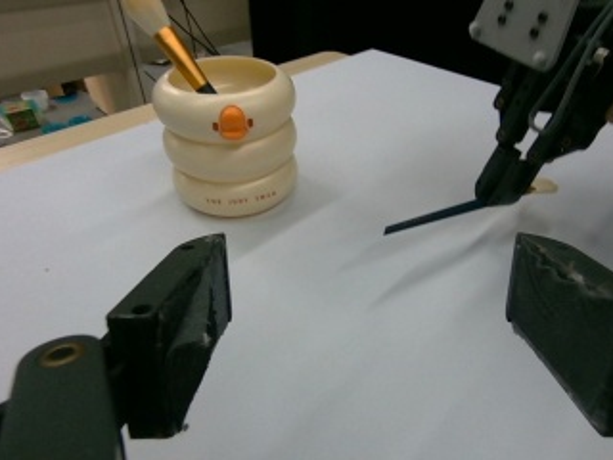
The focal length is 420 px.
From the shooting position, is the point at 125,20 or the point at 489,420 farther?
the point at 125,20

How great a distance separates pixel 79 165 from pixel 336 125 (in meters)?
0.260

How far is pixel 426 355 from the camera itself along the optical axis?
0.233 metres

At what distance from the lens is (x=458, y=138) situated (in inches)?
17.30

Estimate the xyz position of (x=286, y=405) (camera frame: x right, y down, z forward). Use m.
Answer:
(-0.010, 0.090, 0.214)

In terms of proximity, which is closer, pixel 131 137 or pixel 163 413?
pixel 163 413

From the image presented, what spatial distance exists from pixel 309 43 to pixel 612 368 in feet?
4.807

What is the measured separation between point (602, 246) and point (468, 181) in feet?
0.398

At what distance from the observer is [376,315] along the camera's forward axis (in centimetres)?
25.7

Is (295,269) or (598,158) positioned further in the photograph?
(598,158)

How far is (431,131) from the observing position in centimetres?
45.3

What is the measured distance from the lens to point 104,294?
276 millimetres

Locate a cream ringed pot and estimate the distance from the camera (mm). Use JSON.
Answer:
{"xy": [228, 135], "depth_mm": 280}

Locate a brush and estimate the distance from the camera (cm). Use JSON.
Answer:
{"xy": [175, 52], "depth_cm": 31.0}

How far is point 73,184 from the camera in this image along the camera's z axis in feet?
1.243

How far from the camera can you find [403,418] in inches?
8.07

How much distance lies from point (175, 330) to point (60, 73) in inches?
67.78

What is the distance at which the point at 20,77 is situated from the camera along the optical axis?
1427 mm

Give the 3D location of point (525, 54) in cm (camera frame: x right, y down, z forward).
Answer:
(11.1, -8.9, 20.2)
